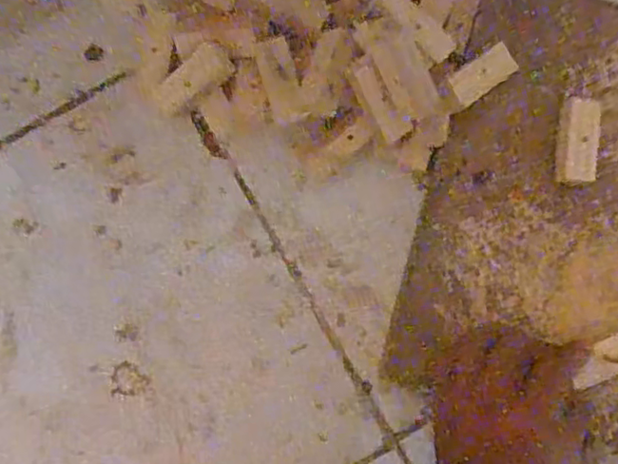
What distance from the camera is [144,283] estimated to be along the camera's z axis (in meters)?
0.42

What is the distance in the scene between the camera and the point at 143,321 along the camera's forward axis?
42.1 centimetres

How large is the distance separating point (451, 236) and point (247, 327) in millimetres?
144

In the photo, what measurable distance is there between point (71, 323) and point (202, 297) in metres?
0.09

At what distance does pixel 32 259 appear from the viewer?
423 mm

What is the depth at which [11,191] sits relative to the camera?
427 millimetres

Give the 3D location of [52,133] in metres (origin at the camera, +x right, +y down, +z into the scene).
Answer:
(-0.169, -0.065, 0.427)

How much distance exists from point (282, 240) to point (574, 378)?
7.74 inches

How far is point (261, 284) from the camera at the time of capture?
426mm

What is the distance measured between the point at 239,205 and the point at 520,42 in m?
0.21

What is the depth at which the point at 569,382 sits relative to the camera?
0.38 metres

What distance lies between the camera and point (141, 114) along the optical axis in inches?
16.64

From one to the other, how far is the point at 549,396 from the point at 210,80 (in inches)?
11.09

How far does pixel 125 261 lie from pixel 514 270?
0.25m

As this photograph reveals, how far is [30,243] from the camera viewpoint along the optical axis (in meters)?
0.42

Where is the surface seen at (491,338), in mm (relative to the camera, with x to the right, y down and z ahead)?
(112, 66, 398)

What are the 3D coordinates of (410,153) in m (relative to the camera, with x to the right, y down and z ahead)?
(0.065, -0.050, 0.415)

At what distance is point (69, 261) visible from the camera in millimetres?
423
